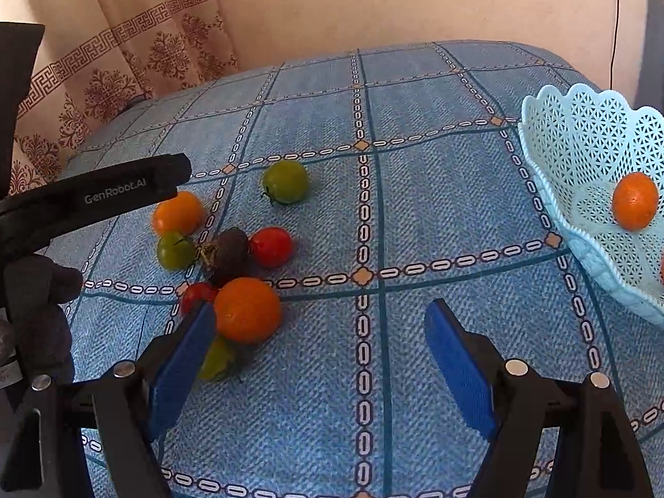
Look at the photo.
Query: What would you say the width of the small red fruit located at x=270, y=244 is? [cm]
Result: About 2.7 cm
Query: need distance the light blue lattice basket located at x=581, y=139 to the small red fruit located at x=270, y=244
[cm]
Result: About 25.0 cm
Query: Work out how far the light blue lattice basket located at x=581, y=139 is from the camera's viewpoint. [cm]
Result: About 18.0 cm
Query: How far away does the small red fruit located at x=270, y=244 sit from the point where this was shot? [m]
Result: About 0.198 m
